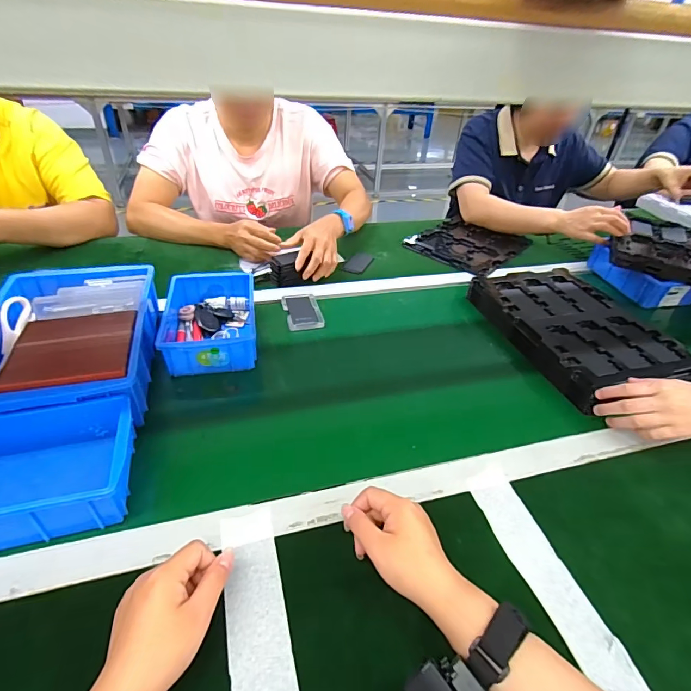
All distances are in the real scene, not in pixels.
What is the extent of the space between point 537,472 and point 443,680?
0.271m

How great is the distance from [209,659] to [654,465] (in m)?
0.545

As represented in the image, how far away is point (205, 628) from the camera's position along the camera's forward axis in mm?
322

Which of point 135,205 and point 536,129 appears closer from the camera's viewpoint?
point 135,205

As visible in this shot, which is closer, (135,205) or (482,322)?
(482,322)

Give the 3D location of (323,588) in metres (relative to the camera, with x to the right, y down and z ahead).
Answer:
(-0.020, 0.224, 0.381)

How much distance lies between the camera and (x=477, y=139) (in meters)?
1.144

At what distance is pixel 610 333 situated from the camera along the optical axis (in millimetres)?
701

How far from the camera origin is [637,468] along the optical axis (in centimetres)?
52.1

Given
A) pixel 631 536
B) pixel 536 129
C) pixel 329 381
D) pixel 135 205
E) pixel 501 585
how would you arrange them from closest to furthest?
pixel 501 585
pixel 631 536
pixel 329 381
pixel 135 205
pixel 536 129

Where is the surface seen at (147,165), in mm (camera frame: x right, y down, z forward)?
(-463, -421, 966)

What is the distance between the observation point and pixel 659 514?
18.55 inches

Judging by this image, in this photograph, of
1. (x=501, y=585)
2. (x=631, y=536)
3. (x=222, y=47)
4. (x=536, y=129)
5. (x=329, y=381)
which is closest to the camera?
(x=501, y=585)

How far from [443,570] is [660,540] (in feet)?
0.900

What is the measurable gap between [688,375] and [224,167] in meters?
1.028

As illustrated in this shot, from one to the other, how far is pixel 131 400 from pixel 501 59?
4.204 feet

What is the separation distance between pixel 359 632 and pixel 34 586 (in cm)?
29.2

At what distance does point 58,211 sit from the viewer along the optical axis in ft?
2.800

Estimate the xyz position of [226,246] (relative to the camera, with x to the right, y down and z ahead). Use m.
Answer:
(-0.263, -0.218, 0.913)

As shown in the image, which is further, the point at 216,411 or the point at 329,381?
the point at 329,381

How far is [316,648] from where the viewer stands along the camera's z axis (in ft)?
1.135

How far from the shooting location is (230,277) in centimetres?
72.2

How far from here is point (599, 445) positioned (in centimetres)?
54.7
